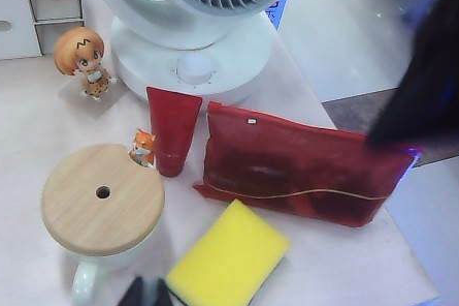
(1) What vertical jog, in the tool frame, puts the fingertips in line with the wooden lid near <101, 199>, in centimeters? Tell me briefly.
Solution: It's 19.4 centimeters down in the gripper's frame.
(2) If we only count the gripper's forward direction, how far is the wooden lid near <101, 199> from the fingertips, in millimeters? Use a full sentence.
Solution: In the pointing direction, the distance still to close between the jaws and the wooden lid near <101, 199> is 242 millimeters.
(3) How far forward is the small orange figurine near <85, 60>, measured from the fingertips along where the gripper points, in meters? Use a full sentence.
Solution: The remaining forward travel before the fingers are even with the small orange figurine near <85, 60> is 0.402 meters.
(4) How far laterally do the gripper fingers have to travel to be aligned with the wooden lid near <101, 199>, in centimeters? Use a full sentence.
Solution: The side offset from the fingertips to the wooden lid near <101, 199> works out to 7.3 centimeters to the left.
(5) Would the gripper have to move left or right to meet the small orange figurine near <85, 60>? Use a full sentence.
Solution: The lateral correction needed for the small orange figurine near <85, 60> is to the left.
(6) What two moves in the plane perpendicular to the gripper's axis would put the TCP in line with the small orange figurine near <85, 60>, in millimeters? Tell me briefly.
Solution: Move 115 millimeters to the left and 138 millimeters down.
